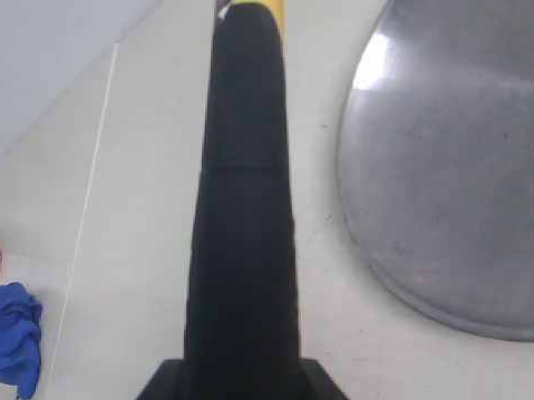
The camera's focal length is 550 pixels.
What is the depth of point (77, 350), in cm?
61.0
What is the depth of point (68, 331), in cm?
64.8
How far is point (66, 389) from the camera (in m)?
0.614
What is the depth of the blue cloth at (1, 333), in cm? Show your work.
Actual size ≈ 13.4 cm
Endpoints: (0, 381), (2, 286)
Size in the image = sqrt((2 - 0)^2 + (381 - 286)^2) = 95 px
Distance from the camera = focal length * actual size / size in the image = 550 * 13.4 / 95 = 77.6 cm
